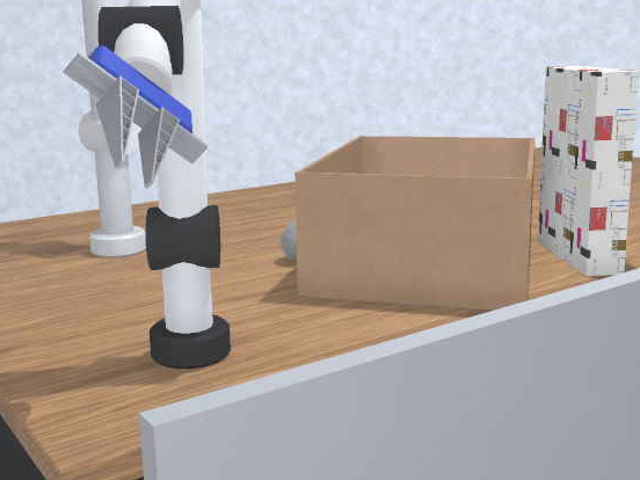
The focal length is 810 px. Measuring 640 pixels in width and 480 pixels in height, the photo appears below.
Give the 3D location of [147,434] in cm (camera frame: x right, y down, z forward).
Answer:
(-9.5, 10.7, 44.5)

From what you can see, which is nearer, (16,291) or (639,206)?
(16,291)

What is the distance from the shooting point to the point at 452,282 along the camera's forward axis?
1.038 metres

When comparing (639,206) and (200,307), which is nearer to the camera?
(200,307)

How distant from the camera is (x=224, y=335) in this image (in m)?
0.879

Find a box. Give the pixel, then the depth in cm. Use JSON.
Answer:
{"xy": [587, 166], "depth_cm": 114.5}

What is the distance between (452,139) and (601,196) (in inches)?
12.46

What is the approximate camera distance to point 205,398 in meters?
0.469

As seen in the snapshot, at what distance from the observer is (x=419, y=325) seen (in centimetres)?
98.4

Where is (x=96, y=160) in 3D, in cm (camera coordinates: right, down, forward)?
(-36.1, -12.8, 129.5)

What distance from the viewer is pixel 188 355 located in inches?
33.73

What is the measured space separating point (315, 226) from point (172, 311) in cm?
26.9

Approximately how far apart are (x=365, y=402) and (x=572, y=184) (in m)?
0.782

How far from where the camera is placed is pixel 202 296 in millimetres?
868

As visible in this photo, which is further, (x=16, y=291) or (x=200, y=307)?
(x=16, y=291)

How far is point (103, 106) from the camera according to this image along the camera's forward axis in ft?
2.074

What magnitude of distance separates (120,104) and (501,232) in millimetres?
556

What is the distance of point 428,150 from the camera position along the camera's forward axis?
140.0 cm
